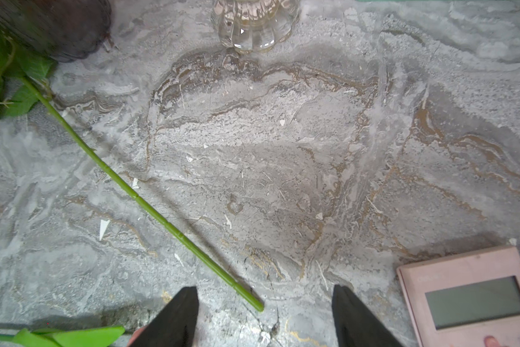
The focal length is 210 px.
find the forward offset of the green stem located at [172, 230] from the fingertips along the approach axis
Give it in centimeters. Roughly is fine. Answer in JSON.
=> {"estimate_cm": 8}
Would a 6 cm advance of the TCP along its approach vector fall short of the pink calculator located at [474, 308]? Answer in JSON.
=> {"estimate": false}
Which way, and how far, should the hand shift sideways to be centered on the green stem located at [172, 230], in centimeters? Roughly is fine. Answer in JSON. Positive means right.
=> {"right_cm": -8}
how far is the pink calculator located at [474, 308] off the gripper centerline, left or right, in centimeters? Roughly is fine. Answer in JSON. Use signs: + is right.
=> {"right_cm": 14}
